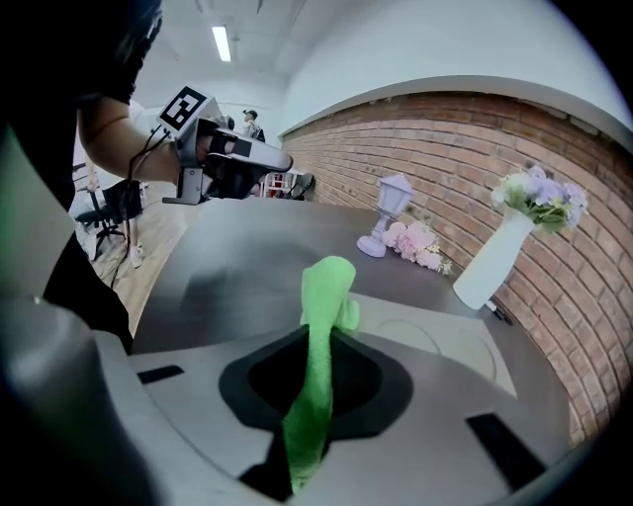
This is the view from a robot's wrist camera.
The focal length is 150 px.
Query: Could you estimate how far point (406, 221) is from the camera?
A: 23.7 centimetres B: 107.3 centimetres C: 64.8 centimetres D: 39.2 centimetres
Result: C: 64.8 centimetres
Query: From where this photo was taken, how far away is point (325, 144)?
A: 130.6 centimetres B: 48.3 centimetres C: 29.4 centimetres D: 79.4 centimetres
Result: A: 130.6 centimetres
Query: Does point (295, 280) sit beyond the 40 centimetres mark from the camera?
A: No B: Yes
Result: A: No
